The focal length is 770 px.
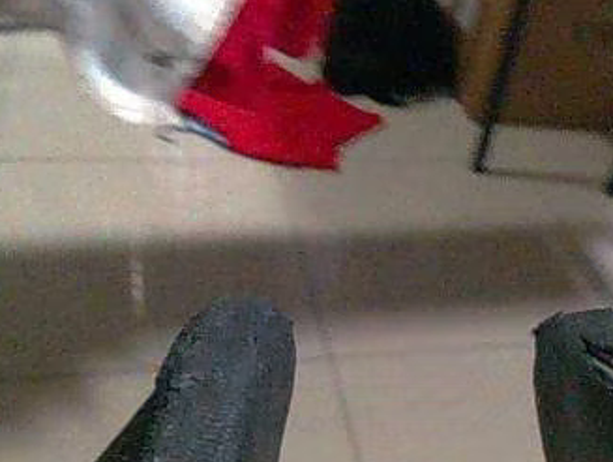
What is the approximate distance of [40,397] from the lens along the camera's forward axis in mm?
971

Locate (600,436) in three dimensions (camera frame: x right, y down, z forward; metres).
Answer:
(0.029, 0.020, 0.072)

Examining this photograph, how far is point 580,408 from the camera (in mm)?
78

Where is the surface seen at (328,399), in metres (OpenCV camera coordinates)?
(0.030, 0.224, 1.006)

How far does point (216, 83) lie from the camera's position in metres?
0.50

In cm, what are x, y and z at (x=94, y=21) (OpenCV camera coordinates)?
(-11.5, -11.4, 43.3)

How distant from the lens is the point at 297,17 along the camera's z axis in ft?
1.65

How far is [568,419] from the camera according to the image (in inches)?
3.21

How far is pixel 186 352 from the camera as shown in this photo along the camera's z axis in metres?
0.08

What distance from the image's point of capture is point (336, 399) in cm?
100.8

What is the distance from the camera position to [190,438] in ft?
0.22

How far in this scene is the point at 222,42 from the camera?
478mm
